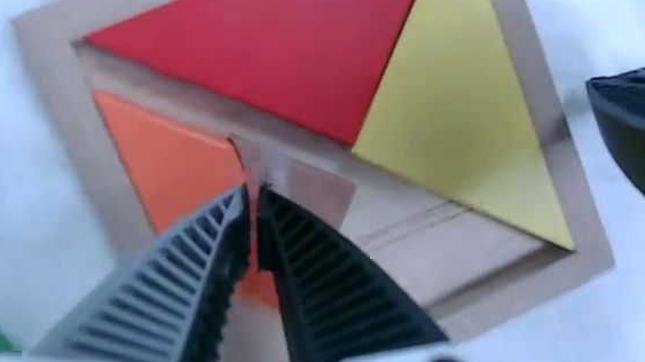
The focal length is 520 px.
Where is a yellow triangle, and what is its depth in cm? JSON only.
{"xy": [447, 124], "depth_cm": 13.4}
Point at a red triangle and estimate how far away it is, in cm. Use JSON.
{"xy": [295, 37], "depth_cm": 12.7}
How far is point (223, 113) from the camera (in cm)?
13.1
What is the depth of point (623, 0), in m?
0.148
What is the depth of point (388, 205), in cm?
14.0
